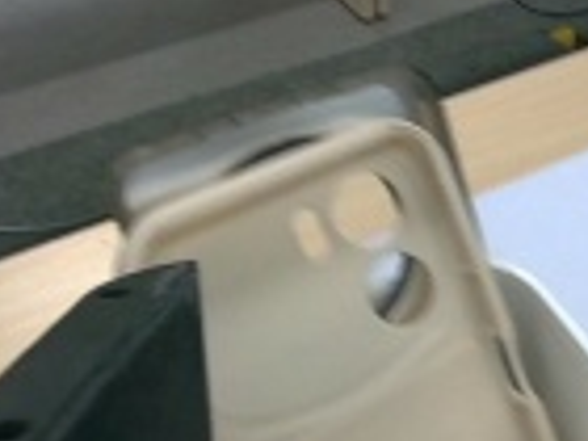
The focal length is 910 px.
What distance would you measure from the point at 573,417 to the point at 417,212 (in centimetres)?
6.5

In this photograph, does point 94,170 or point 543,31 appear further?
point 543,31

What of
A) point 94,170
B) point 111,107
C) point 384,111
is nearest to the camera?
point 384,111

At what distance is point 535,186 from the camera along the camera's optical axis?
0.40 meters

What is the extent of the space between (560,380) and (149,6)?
6.306 feet

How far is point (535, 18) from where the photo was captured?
1.81 meters

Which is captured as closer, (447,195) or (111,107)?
(447,195)

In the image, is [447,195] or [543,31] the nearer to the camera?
[447,195]

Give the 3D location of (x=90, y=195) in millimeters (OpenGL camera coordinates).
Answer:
(-324, 40, -1574)

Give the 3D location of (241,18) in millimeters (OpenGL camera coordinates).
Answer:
(-100, 418, -1956)

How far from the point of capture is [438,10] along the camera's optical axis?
1.87 m

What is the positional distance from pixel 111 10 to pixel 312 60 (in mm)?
505

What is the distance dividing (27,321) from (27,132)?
4.536 feet

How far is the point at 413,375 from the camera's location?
21.8 cm

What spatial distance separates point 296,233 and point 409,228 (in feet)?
0.09

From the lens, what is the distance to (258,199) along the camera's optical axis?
0.672 feet

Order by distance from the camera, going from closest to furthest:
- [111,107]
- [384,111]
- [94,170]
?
[384,111] < [94,170] < [111,107]

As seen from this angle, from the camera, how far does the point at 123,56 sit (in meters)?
1.89

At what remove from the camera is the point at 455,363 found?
0.729 ft

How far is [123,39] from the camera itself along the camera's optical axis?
194.0 cm

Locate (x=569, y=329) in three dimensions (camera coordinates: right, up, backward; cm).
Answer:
(6.6, -2.6, -21.0)

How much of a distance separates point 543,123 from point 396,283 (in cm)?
27.3

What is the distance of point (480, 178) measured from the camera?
442 millimetres
